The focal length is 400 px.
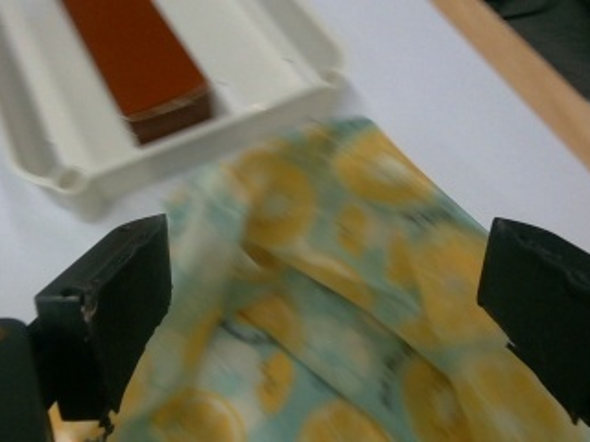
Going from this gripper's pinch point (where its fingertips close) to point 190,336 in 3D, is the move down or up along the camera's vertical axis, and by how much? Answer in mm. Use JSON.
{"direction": "down", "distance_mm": 39}

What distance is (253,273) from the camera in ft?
0.72

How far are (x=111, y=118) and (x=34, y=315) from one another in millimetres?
129

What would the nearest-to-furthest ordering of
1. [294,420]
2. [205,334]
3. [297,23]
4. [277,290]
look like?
[205,334] < [294,420] < [277,290] < [297,23]

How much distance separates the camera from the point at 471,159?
28.9 centimetres

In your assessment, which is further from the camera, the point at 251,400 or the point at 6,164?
the point at 6,164

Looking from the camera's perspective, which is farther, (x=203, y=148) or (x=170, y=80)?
(x=203, y=148)

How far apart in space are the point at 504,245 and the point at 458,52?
303 millimetres

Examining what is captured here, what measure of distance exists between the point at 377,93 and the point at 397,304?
176 millimetres

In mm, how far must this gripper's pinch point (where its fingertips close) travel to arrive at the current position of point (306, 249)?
90

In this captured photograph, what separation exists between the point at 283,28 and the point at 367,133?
0.545 ft

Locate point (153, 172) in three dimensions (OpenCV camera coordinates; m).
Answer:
(-0.081, -0.028, 0.228)

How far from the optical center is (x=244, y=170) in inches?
6.18

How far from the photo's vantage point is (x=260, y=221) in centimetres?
20.6

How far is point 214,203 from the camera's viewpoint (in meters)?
0.15

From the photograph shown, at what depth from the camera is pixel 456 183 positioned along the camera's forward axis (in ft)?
0.91

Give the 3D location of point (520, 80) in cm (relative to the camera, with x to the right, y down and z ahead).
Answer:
(20.2, -12.6, 36.1)

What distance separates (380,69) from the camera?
1.035 feet

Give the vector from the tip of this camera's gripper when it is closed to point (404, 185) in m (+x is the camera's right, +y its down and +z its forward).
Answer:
(0.043, -0.023, 0.069)

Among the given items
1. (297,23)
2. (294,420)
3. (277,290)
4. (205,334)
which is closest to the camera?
(205,334)

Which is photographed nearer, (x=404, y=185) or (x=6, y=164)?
(x=404, y=185)

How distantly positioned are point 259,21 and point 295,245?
0.20m

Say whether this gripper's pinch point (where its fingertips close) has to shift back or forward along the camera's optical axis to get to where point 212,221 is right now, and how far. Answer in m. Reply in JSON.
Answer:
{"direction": "forward", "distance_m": 0.031}

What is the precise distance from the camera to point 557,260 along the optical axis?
74mm

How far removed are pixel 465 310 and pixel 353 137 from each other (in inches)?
3.61

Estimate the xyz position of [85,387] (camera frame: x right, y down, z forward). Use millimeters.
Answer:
(-35, 28, 65)

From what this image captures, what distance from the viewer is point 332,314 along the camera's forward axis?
21.8 centimetres
